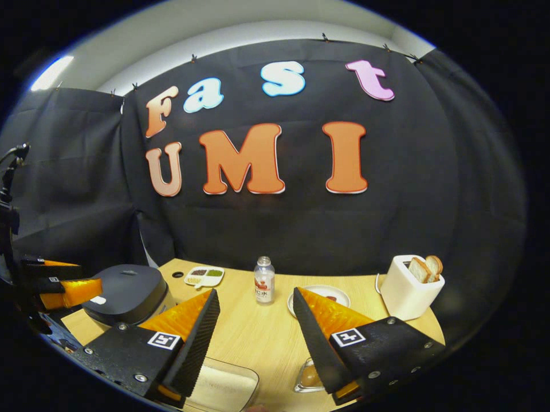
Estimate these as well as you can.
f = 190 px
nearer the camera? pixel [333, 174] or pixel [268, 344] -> pixel [268, 344]
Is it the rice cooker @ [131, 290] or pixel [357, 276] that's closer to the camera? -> the rice cooker @ [131, 290]
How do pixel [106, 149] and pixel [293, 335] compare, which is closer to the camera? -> pixel [293, 335]
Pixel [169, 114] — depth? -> 72.8 centimeters
